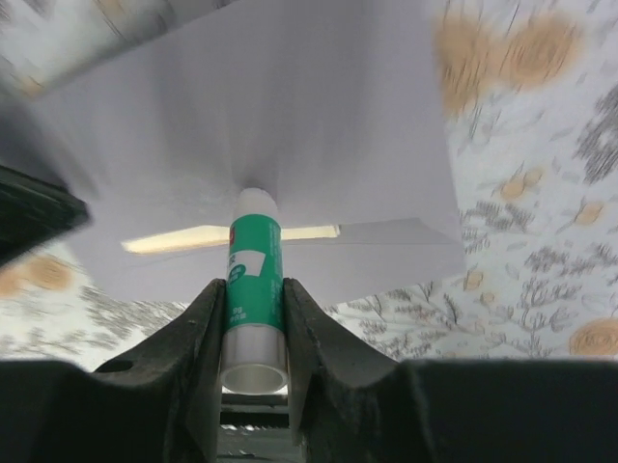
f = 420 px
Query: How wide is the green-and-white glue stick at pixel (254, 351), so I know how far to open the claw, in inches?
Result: Approximately 0.7 in.
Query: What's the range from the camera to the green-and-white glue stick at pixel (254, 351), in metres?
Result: The green-and-white glue stick at pixel (254, 351) sits about 0.113 m away.
